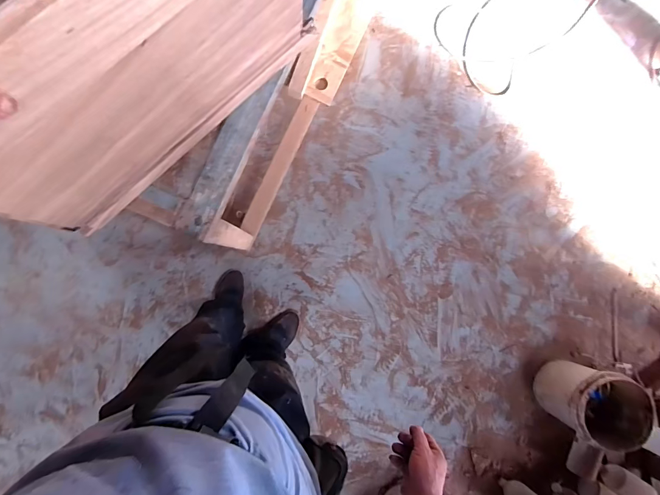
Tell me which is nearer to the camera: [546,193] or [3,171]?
[3,171]

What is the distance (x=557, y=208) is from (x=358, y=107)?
33.66 inches

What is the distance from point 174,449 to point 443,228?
1230 millimetres

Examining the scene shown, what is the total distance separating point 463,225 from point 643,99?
0.936 meters

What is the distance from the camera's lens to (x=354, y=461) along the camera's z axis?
127.6 cm

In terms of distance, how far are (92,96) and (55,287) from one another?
1.180 metres

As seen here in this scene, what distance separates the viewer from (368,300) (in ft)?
4.304

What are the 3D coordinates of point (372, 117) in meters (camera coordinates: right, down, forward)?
(0.161, -0.495, 1.317)

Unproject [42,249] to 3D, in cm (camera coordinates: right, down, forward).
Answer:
(-104.3, 0.8, 120.7)

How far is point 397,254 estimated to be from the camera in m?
1.332

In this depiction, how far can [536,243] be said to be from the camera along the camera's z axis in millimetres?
1369

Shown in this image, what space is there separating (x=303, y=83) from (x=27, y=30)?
91.5 cm

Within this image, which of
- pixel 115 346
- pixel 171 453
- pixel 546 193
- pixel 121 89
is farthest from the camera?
pixel 546 193

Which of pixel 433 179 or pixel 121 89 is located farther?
pixel 433 179

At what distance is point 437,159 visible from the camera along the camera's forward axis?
1.357 m

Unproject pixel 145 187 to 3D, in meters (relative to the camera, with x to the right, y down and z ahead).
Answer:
(-0.301, -0.098, 0.551)

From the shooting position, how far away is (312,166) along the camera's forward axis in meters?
1.313

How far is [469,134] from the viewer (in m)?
1.345

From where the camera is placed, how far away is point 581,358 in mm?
1365

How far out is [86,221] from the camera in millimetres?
503

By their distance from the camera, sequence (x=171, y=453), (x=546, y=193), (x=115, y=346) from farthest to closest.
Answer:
(x=546, y=193) > (x=115, y=346) > (x=171, y=453)

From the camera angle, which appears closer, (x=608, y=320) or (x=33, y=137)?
(x=33, y=137)

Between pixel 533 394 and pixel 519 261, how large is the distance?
524 millimetres
